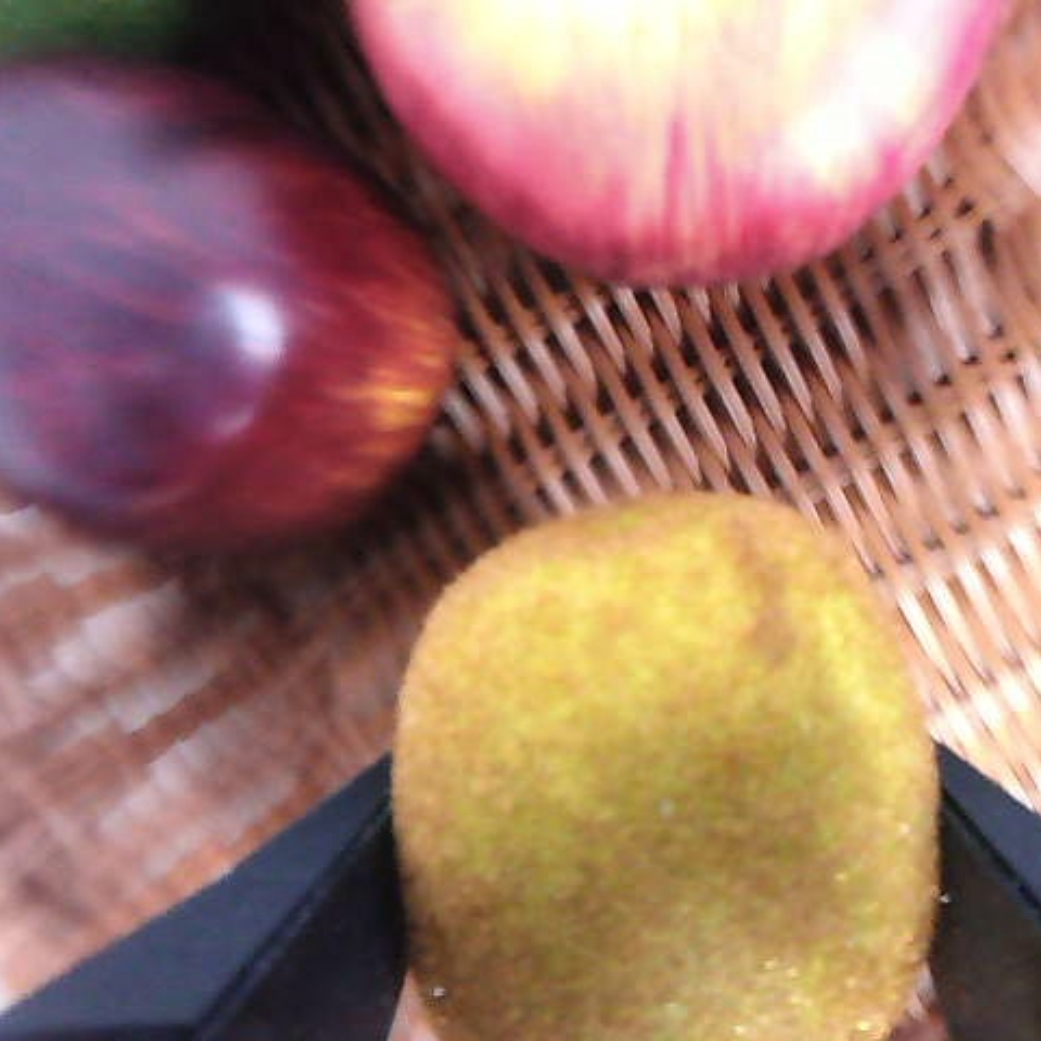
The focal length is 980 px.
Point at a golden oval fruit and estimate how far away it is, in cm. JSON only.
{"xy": [666, 757], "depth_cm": 8.4}
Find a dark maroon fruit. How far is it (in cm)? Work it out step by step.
Pixel: (178, 328)
Edge pixels: (208, 79), (208, 545)
Span in pixels = 545 - 79 = 466 px
Real span: about 5.4 cm
Distance from the camera = focal length * real span / span in pixels = 980 * 5.4 / 466 = 11.4 cm
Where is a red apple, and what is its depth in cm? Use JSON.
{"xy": [675, 111], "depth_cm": 8.7}
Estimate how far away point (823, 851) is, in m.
0.085
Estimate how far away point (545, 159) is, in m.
0.092
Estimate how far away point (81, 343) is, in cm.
10.4
